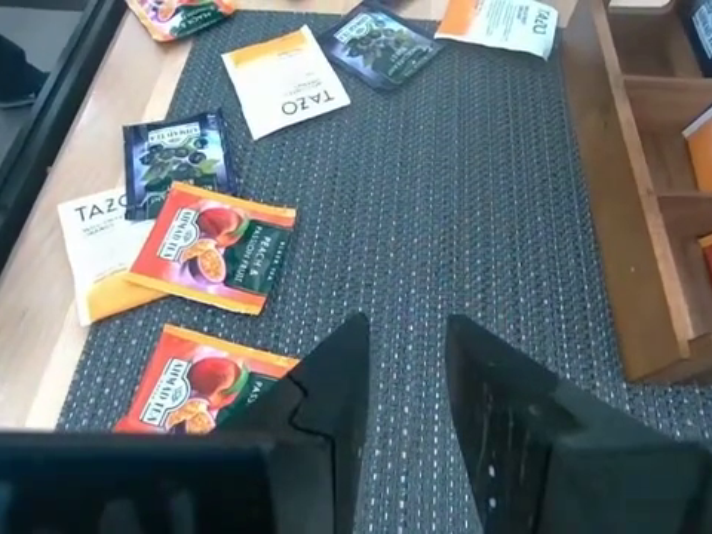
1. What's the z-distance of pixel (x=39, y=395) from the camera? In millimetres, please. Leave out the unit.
239
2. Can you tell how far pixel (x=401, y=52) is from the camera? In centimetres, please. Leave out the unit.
34.2
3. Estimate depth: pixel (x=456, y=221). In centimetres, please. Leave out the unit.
28.1
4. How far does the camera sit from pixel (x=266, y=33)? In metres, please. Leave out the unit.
0.356
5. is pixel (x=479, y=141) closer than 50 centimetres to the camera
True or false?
True.
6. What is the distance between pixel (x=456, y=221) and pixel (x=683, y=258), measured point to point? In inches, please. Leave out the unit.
4.9
